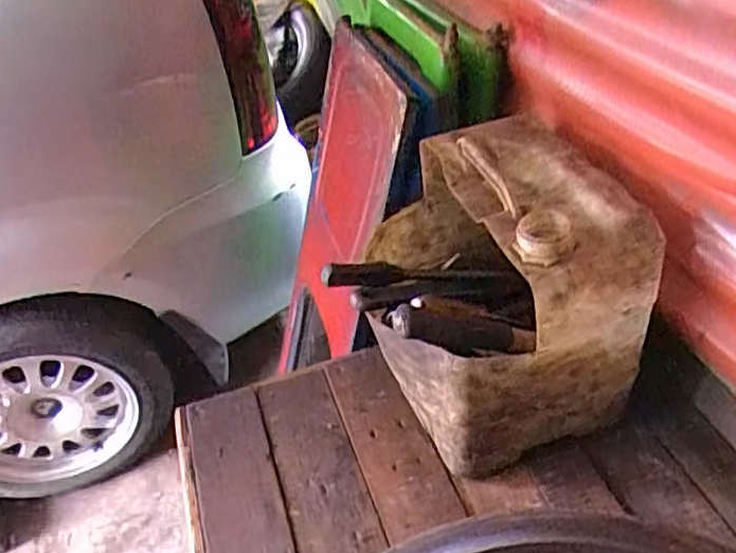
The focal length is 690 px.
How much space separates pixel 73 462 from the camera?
1.630 metres

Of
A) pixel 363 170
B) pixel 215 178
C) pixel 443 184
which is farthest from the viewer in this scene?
pixel 215 178

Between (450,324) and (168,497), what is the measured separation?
1.136 metres

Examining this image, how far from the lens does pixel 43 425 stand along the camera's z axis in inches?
61.31

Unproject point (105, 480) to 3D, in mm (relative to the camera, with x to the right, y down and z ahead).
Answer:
(-630, 489, 1660)

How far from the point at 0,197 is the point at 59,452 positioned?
0.681 meters

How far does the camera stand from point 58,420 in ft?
5.126

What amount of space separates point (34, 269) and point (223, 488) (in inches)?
28.48

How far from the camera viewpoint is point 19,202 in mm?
1216

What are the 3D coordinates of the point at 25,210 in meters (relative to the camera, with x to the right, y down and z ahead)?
(-0.607, -0.117, 1.227)

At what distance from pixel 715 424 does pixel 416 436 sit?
1.122 feet

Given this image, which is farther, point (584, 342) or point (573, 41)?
point (573, 41)

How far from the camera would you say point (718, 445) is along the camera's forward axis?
78.1 cm

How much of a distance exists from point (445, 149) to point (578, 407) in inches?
12.93

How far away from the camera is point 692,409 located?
0.795 meters

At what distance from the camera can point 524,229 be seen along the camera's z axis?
0.667 m

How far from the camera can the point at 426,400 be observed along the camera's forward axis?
765 millimetres

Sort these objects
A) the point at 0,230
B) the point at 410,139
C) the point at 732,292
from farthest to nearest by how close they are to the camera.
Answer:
the point at 0,230
the point at 410,139
the point at 732,292

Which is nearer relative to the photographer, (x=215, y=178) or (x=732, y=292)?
(x=732, y=292)

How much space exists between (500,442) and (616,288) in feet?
0.713

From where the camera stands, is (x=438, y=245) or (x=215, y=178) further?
(x=215, y=178)

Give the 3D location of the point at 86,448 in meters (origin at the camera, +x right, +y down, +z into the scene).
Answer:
(-0.659, 0.403, 1.618)

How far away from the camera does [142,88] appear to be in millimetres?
1100
